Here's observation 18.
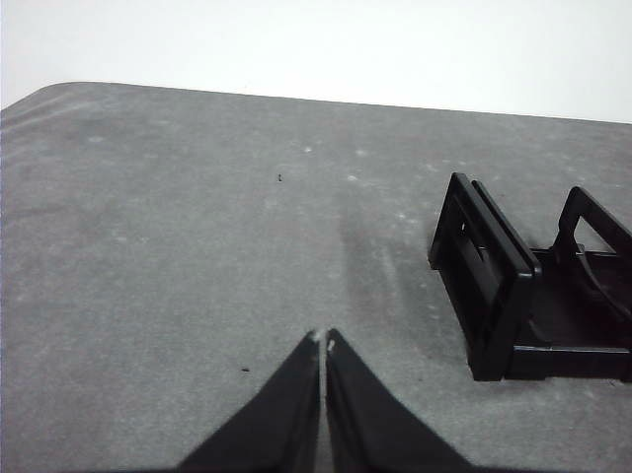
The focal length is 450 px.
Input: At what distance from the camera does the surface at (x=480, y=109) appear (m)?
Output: 0.724 metres.
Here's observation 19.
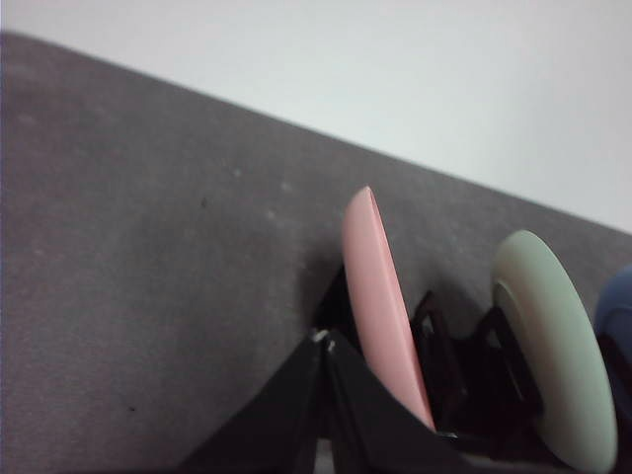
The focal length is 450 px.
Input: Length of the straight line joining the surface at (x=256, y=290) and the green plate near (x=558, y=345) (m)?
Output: 0.261 metres.
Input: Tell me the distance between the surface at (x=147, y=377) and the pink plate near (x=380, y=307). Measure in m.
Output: 0.191 metres.
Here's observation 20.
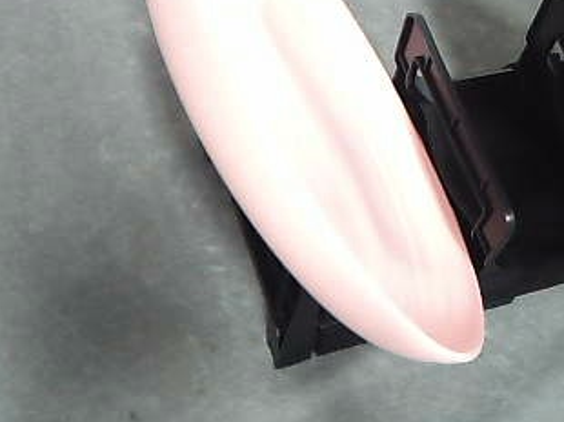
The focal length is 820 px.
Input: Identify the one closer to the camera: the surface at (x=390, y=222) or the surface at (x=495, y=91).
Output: The surface at (x=390, y=222).
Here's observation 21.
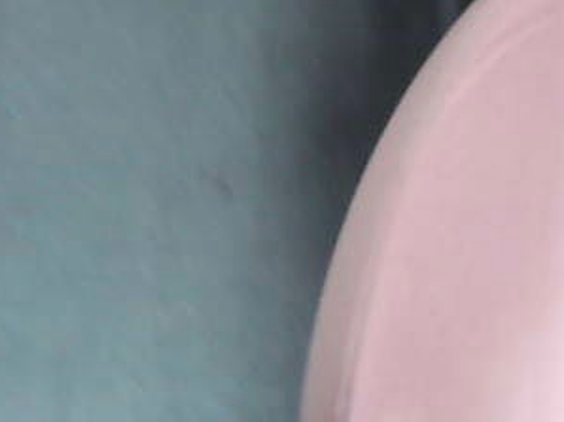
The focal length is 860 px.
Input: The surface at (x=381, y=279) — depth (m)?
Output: 0.153 metres.
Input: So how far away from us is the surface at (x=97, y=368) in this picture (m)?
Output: 0.371 metres.
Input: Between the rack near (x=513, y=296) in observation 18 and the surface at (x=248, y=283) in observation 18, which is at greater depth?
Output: The surface at (x=248, y=283) in observation 18.
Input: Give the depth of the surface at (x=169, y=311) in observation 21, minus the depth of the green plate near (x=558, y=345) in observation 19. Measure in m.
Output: 0.070 metres.
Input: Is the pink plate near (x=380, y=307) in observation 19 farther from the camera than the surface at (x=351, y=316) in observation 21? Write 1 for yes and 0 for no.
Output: 1
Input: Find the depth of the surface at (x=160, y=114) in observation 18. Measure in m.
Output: 0.596 metres.
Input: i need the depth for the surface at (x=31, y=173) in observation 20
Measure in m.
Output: 0.384 metres.
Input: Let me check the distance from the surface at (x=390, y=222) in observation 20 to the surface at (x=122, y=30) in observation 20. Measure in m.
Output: 0.185 metres.
